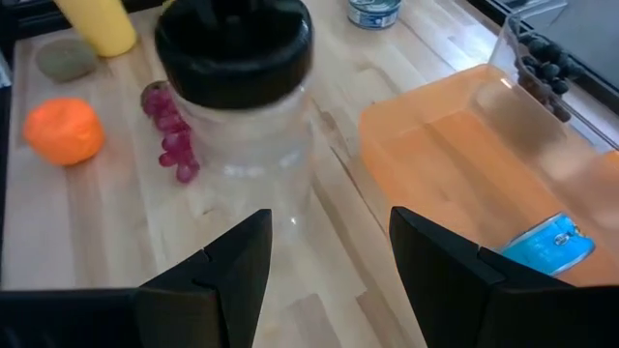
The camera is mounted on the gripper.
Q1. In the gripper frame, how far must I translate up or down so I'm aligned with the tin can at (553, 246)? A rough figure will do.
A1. down: 77 millimetres

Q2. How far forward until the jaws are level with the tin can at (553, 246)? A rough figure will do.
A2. about 101 millimetres

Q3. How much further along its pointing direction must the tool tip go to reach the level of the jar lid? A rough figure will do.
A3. about 26 millimetres

